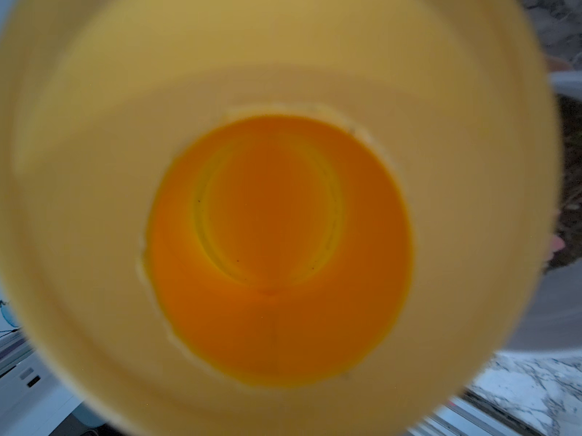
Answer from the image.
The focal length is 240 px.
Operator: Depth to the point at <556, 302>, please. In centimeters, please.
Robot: 15.4
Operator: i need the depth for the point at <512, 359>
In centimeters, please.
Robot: 26.4
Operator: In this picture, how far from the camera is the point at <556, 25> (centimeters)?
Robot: 17.4
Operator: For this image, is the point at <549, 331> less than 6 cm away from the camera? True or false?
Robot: false
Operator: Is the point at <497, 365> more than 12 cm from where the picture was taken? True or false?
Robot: true
